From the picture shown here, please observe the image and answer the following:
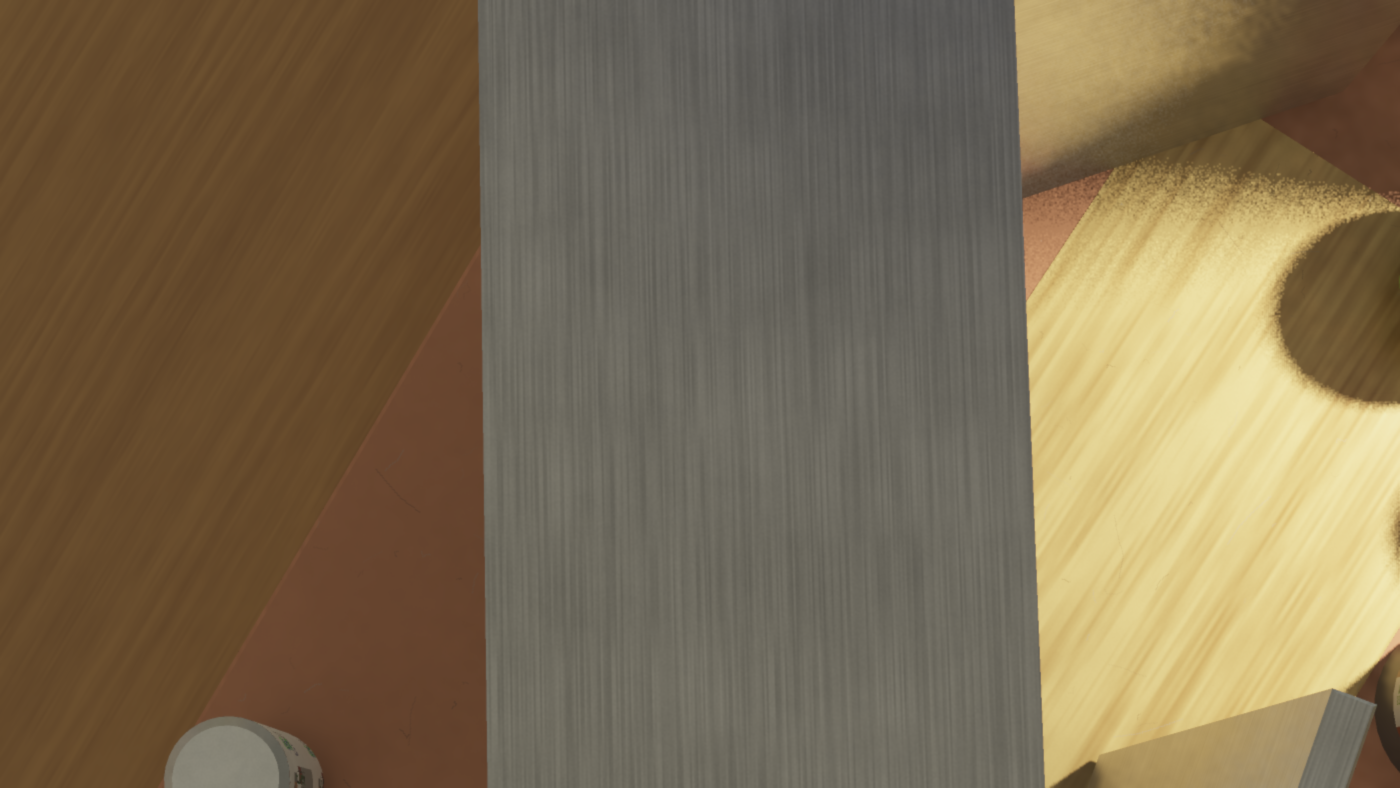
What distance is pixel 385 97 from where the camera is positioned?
2.15 meters

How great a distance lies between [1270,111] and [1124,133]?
10.8 cm

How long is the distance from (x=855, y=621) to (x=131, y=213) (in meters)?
1.30

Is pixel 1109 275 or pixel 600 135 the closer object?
pixel 600 135

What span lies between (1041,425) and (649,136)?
560 millimetres

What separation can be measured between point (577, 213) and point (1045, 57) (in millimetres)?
315

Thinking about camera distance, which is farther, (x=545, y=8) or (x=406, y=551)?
(x=406, y=551)

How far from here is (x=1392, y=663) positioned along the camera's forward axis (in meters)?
1.44

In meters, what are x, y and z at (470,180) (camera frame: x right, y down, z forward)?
(-0.157, -0.146, 2.136)

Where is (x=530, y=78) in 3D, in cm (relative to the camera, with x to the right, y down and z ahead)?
(-5.2, -9.6, 94.8)

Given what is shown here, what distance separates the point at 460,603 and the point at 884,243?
1.838 feet

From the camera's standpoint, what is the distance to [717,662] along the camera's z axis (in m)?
0.92

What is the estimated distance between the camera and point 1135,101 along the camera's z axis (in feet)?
4.40

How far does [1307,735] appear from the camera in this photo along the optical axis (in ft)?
3.06

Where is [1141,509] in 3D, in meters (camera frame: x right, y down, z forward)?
(0.207, 0.054, 1.464)

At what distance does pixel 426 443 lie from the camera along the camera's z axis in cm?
146.7

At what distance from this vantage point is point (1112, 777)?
4.470 feet

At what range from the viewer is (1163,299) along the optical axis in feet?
4.85

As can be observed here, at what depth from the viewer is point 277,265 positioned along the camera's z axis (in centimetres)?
212.6

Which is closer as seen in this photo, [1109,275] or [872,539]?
[872,539]

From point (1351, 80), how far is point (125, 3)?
989 millimetres
